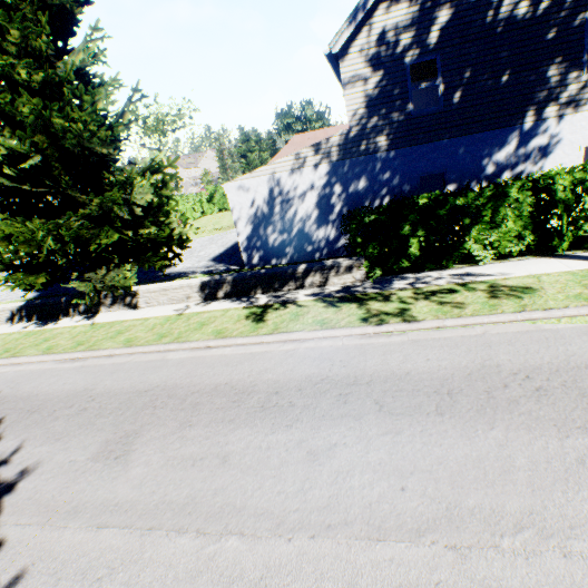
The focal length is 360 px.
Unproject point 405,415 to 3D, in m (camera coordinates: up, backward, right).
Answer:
(-1.75, -5.21, 1.63)

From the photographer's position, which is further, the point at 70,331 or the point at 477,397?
the point at 70,331

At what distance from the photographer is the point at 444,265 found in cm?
1055

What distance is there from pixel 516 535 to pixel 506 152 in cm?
1162

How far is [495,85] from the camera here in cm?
1072

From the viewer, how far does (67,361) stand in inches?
382

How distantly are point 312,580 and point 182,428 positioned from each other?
129 inches

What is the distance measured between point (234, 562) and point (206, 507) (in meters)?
0.85

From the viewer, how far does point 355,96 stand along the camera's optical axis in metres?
11.6

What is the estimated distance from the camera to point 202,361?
8.11 metres

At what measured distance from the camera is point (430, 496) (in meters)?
4.01

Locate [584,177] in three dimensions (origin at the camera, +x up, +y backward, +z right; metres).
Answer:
(3.03, -8.89, 7.52)

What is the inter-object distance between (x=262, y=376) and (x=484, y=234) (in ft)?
23.3

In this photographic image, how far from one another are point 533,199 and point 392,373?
667cm

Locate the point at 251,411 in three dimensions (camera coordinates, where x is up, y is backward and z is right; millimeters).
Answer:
(-1941, -6061, -707)

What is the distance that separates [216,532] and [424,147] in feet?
39.6

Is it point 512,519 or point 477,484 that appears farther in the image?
point 477,484

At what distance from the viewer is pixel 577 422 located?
4461 millimetres

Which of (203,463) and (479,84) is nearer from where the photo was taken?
(203,463)

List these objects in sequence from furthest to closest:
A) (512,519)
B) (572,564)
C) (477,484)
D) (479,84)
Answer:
1. (479,84)
2. (477,484)
3. (512,519)
4. (572,564)

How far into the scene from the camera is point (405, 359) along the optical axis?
6531 mm

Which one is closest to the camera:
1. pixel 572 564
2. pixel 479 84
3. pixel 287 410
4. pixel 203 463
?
pixel 572 564

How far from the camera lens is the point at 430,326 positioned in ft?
24.0
